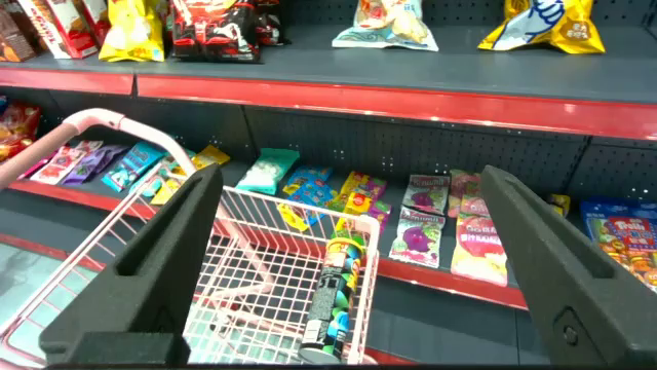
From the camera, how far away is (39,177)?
119.8 cm

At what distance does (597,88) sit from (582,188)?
0.51 metres

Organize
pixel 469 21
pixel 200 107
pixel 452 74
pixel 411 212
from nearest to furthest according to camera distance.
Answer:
1. pixel 452 74
2. pixel 469 21
3. pixel 411 212
4. pixel 200 107

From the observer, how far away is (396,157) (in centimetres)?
91.5

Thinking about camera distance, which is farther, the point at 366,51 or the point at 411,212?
the point at 411,212

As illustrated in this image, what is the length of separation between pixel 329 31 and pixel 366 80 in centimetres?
26.3

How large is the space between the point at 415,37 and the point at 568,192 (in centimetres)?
57.6

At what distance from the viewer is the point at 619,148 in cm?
71.2

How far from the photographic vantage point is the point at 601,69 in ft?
1.44

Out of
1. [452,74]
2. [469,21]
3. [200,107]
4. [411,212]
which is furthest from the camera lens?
[200,107]

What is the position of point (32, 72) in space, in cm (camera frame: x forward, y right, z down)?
(75.6, -67.4, -26.9)

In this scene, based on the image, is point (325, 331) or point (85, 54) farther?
point (85, 54)

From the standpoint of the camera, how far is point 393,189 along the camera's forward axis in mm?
884

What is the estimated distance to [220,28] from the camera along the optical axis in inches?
23.08

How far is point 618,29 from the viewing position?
1.796 feet

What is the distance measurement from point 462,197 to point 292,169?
0.48 m

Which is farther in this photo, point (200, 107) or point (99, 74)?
point (200, 107)

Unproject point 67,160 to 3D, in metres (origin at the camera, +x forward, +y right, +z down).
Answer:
(1.241, -0.975, -0.111)

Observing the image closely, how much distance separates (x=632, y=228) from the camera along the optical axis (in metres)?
0.69

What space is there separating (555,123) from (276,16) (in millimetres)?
531

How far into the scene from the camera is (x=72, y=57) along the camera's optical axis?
786 mm

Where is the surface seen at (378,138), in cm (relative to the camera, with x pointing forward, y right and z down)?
(89.0, 13.2, -13.8)

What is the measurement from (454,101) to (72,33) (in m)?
0.85
